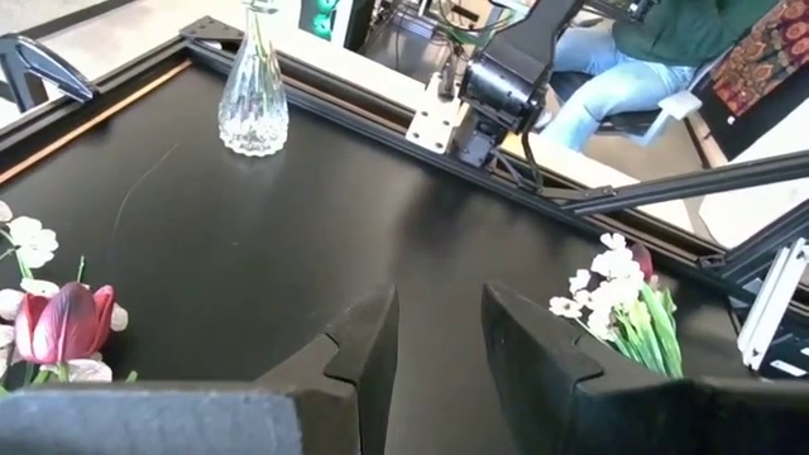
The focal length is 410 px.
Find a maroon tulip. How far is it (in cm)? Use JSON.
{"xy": [63, 322], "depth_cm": 23.1}
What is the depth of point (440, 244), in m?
0.419
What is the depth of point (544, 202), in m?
0.501
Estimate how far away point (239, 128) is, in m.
0.402
